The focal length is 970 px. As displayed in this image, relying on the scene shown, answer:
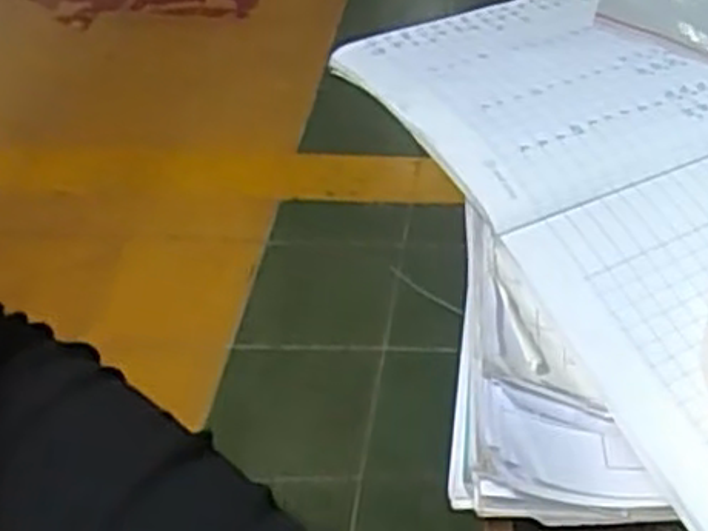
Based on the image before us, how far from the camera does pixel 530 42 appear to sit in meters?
0.439

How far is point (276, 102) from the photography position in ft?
6.147

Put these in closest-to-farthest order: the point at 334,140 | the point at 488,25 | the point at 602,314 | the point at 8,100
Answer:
the point at 602,314
the point at 488,25
the point at 334,140
the point at 8,100

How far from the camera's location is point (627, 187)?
0.363m

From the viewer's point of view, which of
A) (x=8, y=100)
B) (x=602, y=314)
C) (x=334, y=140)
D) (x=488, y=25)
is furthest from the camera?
(x=8, y=100)

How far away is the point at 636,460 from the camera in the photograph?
30.5 cm

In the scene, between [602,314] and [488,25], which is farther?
[488,25]

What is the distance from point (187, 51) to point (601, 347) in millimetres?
1675

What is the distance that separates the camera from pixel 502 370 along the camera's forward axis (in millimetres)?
312

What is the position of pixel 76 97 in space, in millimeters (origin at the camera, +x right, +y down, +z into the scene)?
(-487, -316, 1987)

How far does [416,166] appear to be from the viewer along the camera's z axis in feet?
4.993

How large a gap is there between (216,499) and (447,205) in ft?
3.835

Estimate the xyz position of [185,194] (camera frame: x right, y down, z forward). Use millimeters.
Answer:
(-228, -106, 1525)

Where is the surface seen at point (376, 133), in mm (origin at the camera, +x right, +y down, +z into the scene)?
(38, -207, 1558)

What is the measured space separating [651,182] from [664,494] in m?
0.126

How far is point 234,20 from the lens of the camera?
1.894 m

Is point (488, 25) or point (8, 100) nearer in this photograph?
point (488, 25)

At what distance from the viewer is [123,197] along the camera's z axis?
5.206ft

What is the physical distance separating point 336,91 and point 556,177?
1241mm

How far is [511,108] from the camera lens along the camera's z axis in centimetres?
39.5

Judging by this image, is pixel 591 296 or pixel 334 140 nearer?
pixel 591 296

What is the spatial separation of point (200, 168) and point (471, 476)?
4.200 ft

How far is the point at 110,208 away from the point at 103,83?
0.441 meters
